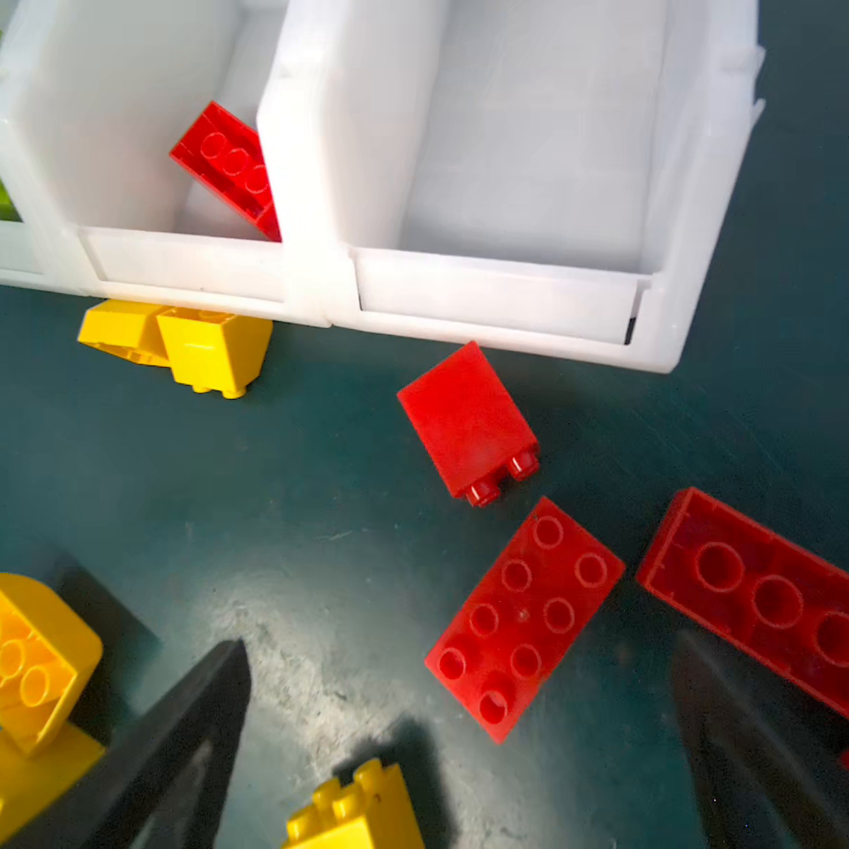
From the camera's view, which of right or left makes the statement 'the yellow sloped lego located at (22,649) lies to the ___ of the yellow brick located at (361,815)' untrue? Right.
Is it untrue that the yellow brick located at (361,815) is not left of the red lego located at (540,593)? Yes.
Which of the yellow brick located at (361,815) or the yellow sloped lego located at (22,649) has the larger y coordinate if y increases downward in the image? The yellow brick.
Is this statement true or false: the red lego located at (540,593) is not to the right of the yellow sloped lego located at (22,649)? False.
